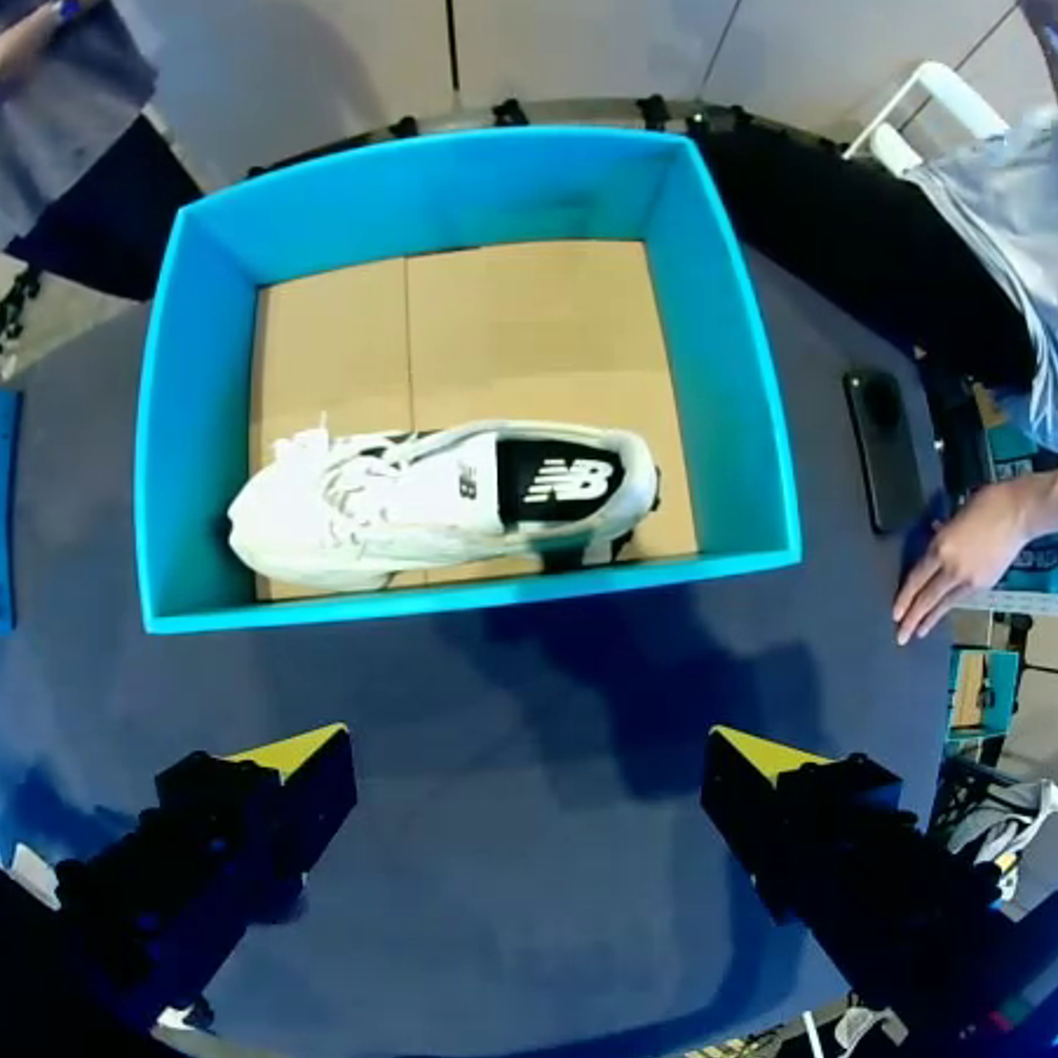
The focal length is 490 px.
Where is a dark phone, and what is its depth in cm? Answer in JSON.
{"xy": [880, 423], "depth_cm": 38.0}
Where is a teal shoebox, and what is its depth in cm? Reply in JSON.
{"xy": [510, 184], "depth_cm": 28.9}
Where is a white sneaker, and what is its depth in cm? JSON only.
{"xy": [348, 512], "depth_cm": 27.5}
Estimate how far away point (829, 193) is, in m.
0.296
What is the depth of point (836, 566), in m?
0.383
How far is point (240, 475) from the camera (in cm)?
34.6
